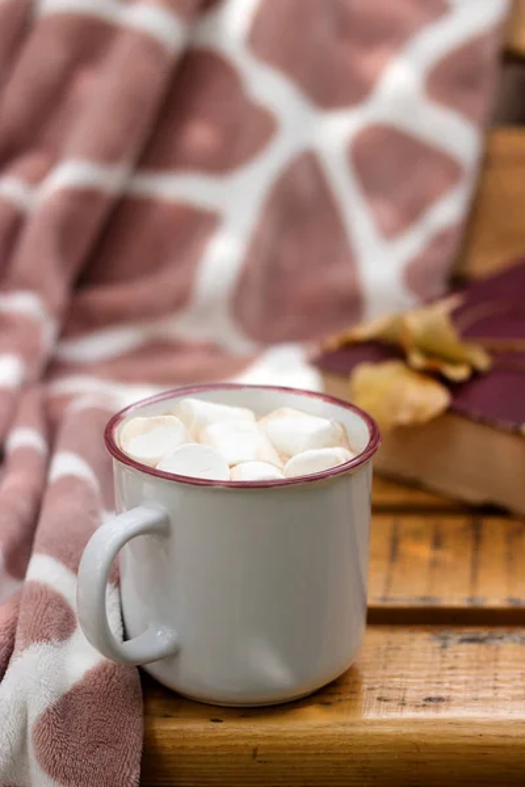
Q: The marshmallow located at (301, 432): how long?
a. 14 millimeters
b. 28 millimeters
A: b. 28 millimeters
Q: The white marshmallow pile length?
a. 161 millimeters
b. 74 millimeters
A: b. 74 millimeters
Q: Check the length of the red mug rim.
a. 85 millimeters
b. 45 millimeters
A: a. 85 millimeters
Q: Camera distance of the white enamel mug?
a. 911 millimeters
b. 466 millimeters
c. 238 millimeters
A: b. 466 millimeters
